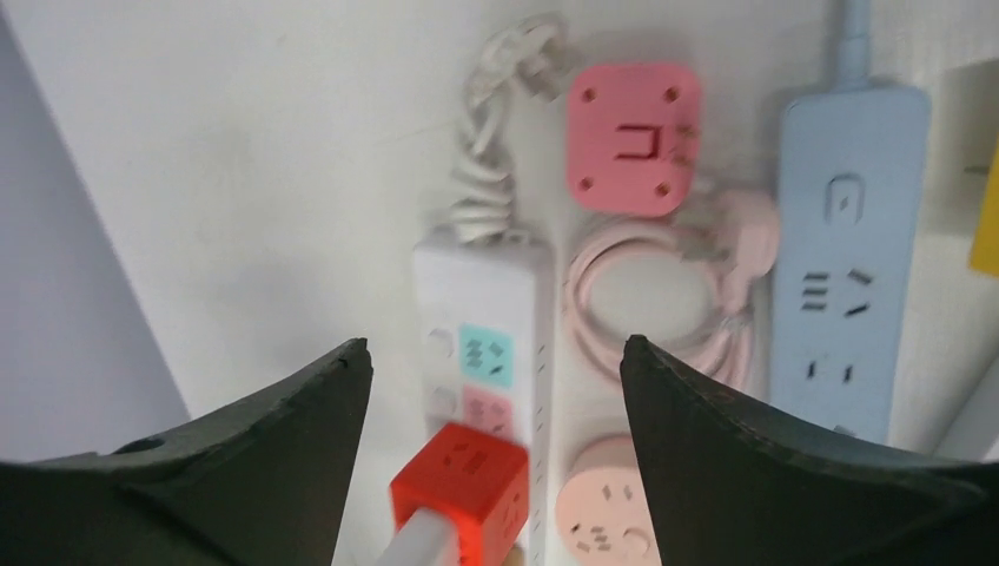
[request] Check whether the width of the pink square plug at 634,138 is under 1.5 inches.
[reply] No
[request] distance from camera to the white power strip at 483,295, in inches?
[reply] 10.7
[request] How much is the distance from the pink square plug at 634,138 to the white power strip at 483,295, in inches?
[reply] 4.3
